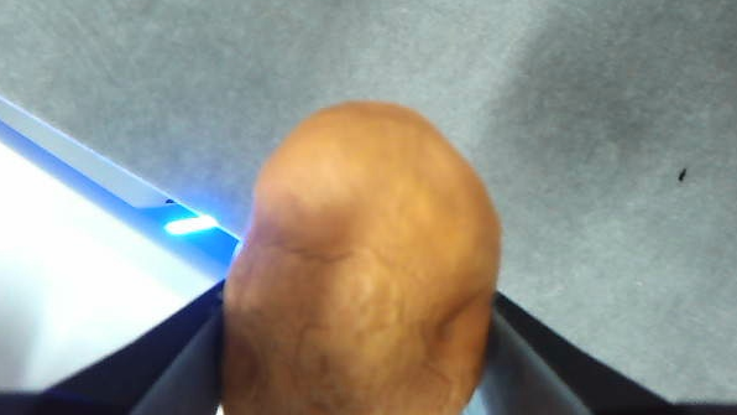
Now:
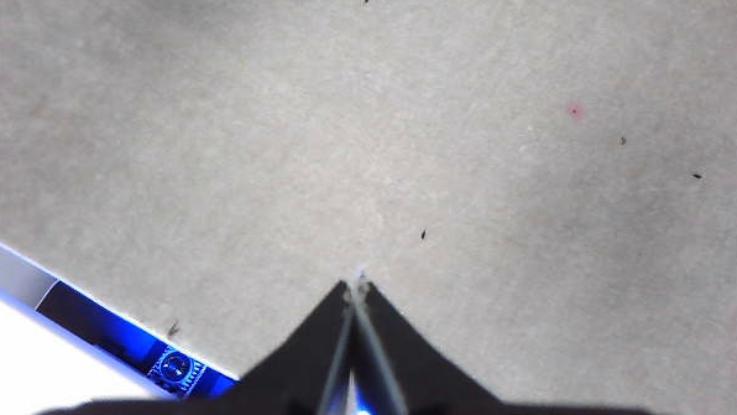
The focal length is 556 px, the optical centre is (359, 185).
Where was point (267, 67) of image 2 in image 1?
out of view
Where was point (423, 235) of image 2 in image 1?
[679, 175]
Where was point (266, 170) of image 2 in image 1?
[444, 80]
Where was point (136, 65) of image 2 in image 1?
out of view
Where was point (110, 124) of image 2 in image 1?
[238, 22]
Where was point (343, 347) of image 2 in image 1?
on the gripper
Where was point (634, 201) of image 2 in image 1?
out of view
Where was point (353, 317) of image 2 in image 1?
on the gripper
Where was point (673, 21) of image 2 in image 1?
out of view
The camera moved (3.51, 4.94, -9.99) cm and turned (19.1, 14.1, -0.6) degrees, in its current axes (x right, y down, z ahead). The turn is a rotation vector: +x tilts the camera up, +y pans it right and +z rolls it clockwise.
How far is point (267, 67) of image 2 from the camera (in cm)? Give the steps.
In image 1: out of view, so can't triangulate
Estimated depth ≈ 37.5 cm
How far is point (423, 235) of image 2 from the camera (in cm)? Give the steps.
In image 1: (679, 175)
Lens distortion: small
With the camera's turn undone = (679, 175) rotated by (-19.1, -14.1, 0.6) degrees = (526, 361)
Disparity in y = 361 - 235 = 126 px
Pixels from centre = 361 - 185 = 176 px
Depth = (focal length * move down - pixels from centre * move ahead) / disparity = (556 * 4.94 - 176 * (-9.99)) / 126 = (2746.64 - (-1758.24)) / 126 = 4504.88 / 126 = 35.8 cm
